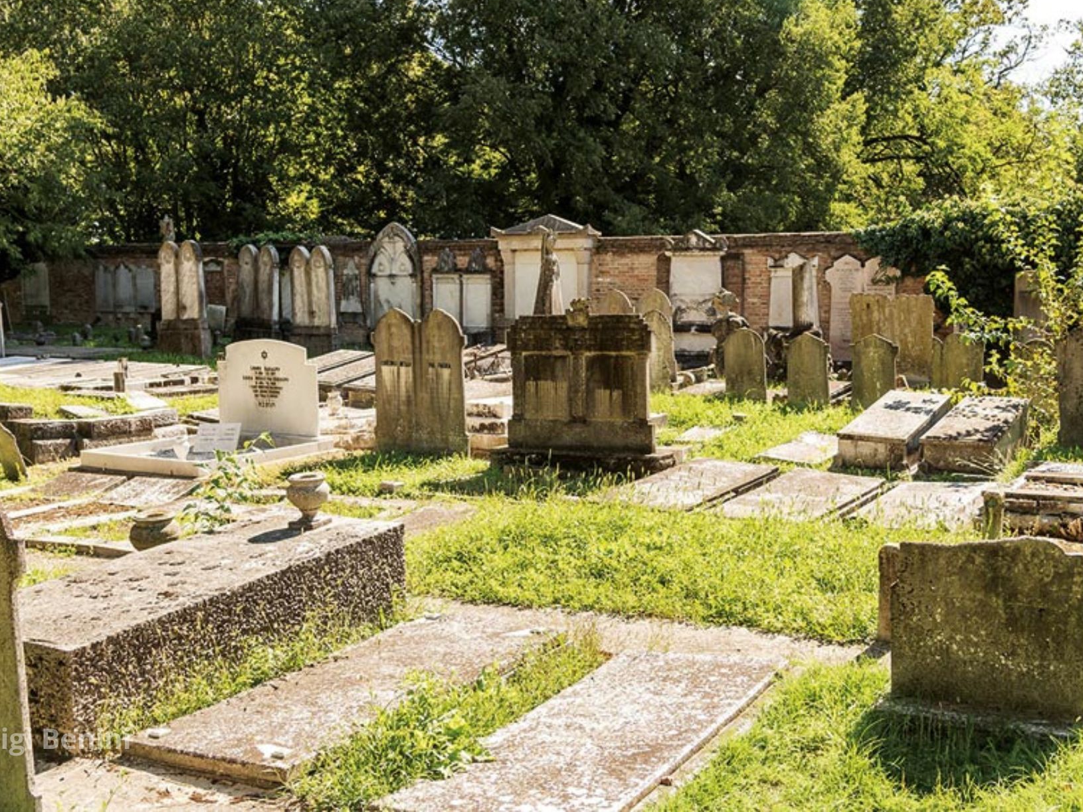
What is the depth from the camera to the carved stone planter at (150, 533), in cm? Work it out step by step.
Edge pixels: (128, 539), (177, 524)
Physical span across the view ≈ 30.1 cm
Apparent span = √((177 − 128)² + (539 − 524)²) = 51 px
Focal length ≈ 1140 px
Depth = focal length × physical span ÷ apparent span = 1140 × 30.1 ÷ 51 = 672.8 cm
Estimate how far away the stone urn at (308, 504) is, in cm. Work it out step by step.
Edge pixels: (306, 471), (306, 531)
Physical span across the view ≈ 31.2 cm
Apparent span = 531 − 471 = 60 px
Depth = focal length × physical span ÷ apparent span = 1140 × 31.2 ÷ 60 = 592.8 cm
